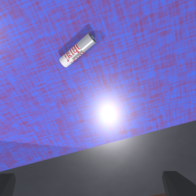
Question: Tell me: the battery @ (77, 50) or the point at (19, 195), which is nearer the camera? Format: JSON
Answer: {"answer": "battery @ (77, 50)"}

Question: what is distance of the point at (146, 25) to the camera
Give it in meters. Format: JSON
Answer: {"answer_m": 0.245}

Question: Estimate how far from the lens the point at (184, 134) is. Give it in meters. Format: JSON
Answer: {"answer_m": 0.336}

Question: How far off is the point at (162, 61) from whoever took this picture (meters)? Format: JSON
Answer: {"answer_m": 0.269}

